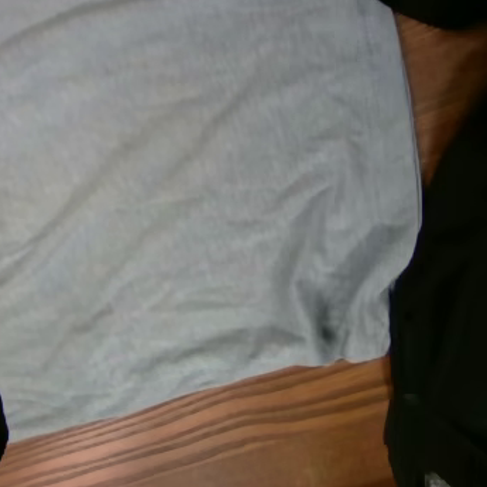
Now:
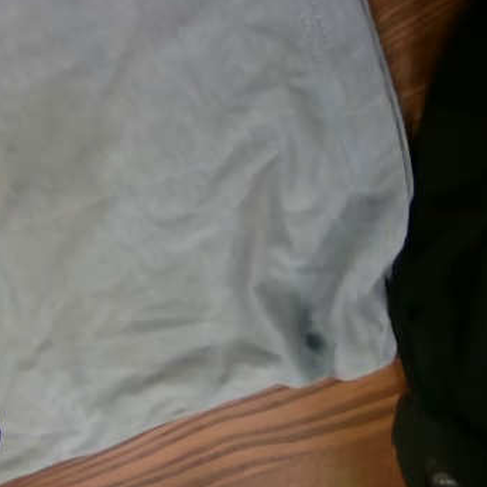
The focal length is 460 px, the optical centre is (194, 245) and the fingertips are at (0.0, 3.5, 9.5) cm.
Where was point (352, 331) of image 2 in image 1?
[362, 324]
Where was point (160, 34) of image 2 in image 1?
[268, 88]
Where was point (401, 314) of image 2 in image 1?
[399, 316]
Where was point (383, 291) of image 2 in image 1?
[387, 298]
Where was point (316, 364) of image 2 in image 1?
[327, 352]
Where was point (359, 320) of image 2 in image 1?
[368, 317]
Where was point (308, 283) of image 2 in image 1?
[332, 285]
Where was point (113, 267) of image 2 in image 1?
[183, 253]
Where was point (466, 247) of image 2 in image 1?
[451, 271]
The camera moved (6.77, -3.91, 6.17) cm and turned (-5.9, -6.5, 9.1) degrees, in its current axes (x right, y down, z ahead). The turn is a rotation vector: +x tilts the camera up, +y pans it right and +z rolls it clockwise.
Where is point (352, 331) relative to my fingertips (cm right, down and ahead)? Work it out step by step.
Match in image 1: (362, 324)
Lens distortion: small
Without the rotation = (362, 324) rotated by (5.9, 6.5, -9.1) degrees = (429, 246)
Disparity in y = 246 - 331 = -85 px
Pixels from centre = 246 - 245 = 1 px
Depth = (focal length * move down - pixels from centre * move ahead) / disparity = (460 * (-3.91) - 1 * 6.17) / (-85) = (-1798.6 - 6.17) / (-85) = -1804.77 / (-85) = 21.2 cm
Right of the camera = (x - centre x) * depth / focal length = (352 - 194) * 21.2 / 460 = 7.3 cm
Down from the camera = (y - centre y) * depth / focal length = (331 - 245) * 21.2 / 460 = 4.0 cm
From the fingertips = (right, down, depth) - fingertips = (7.3, 4.0, 21.2) - (0.0, 3.5, 9.5) = (7.3, 0.5, 11.7) cm
Between the fingers? no
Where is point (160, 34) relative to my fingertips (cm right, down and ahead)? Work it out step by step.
Match in image 1: (268, 88)
Lens distortion: small
Without the rotation = (268, 88) rotated by (5.9, 6.5, -9.1) degrees = (295, 14)
Disparity in x = 295 - 160 = 135 px
Pixels from centre = 295 - 194 = 101 px
Depth = (focal length * move right - pixels from centre * move ahead) / disparity = (460 * 6.77 - 101 * 6.17) / 135 = (3114.2 - 623.17) / 135 = 2491.03 / 135 = 18.5 cm
Right of the camera = (x - centre x) * depth / focal length = (160 - 194) * 18.5 / 460 = -1.4 cm
Down from the camera = (y - centre y) * depth / focal length = (34 - 245) * 18.5 / 460 = -8.5 cm
From the fingertips = (right, down, depth) - fingertips = (-1.4, -8.5, 18.5) - (0.0, 3.5, 9.5) = (-1.4, -12.0, 9.0) cm
Between the fingers? no
